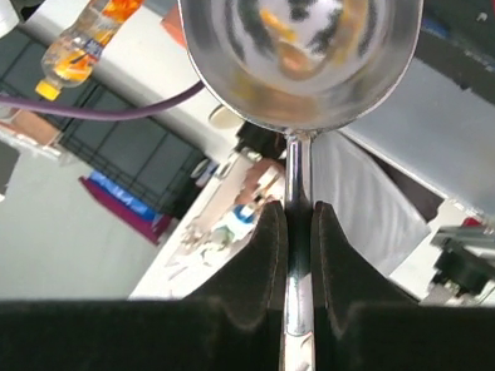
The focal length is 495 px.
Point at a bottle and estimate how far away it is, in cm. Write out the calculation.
Position in the image: (94, 32)
Edges: (71, 26), (102, 49)
Size in the image = √((102 − 71)² + (49 − 26)²) = 39 px
True size ≈ 5.5 cm
Distance = focal length × true size / size in the image = 495 × 5.5 / 39 = 69.8 cm
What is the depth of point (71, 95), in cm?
228.6
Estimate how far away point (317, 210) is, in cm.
13.1
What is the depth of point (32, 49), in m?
2.329
